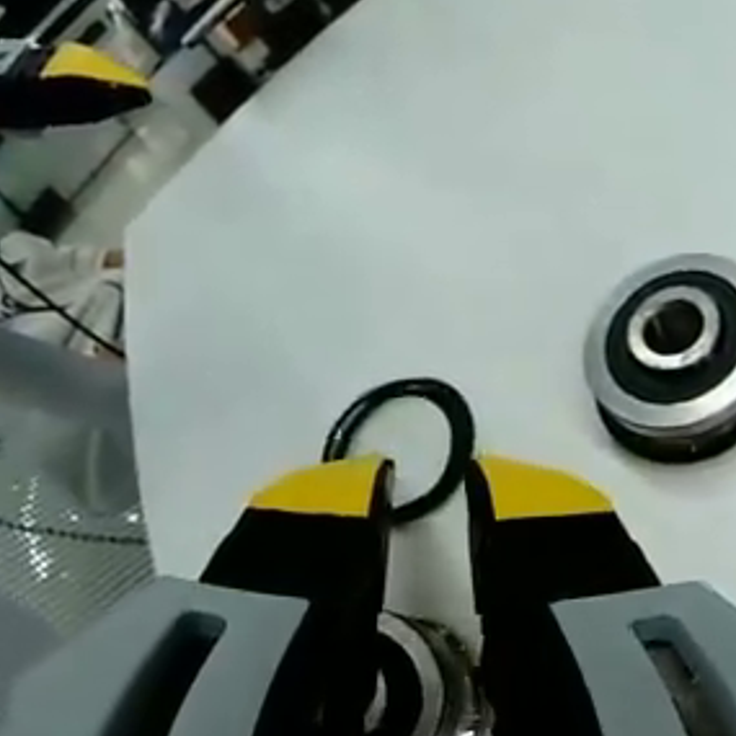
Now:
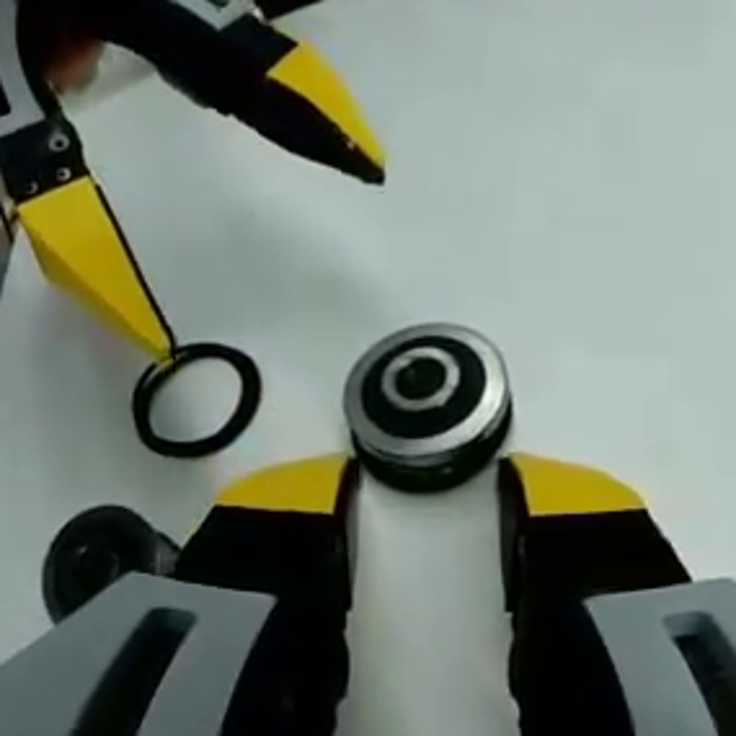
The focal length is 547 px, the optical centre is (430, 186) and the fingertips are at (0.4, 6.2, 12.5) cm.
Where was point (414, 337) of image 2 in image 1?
[651, 279]
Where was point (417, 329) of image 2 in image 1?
[649, 270]
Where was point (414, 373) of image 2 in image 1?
[662, 324]
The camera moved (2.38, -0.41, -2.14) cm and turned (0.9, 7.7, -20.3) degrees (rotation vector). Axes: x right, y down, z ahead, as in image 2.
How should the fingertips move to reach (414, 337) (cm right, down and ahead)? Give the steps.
Same point in image 1: (651, 279)
Lens distortion: too large to triangulate
Estimated depth ≈ 14.3 cm
Right of the camera = (x − centre x) × depth / focal length = (414 − 430) × 14.3 / 547 = -0.4 cm
Down from the camera = (y − centre y) × depth / focal length = (337 − 186) × 14.3 / 547 = 3.9 cm
Offset = (right, down, depth) − fingertips = (-0.4, 3.9, 14.3) − (0.4, 6.2, 12.5) = (-0.8, -2.3, 1.8) cm
Would closing now pinch that exact spot? no
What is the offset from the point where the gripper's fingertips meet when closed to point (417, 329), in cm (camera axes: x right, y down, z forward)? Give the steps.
Same point in image 1: (649, 270)
Lens distortion: too large to triangulate
Estimated depth ≈ 14.6 cm
Right of the camera = (x − centre x) × depth / focal length = (417 − 430) × 14.6 / 547 = -0.3 cm
Down from the camera = (y − centre y) × depth / focal length = (329 − 186) × 14.6 / 547 = 3.8 cm
Offset = (right, down, depth) − fingertips = (-0.3, 3.8, 14.6) − (0.4, 6.2, 12.5) = (-0.7, -2.4, 2.1) cm
Would closing now pinch that exact spot? no
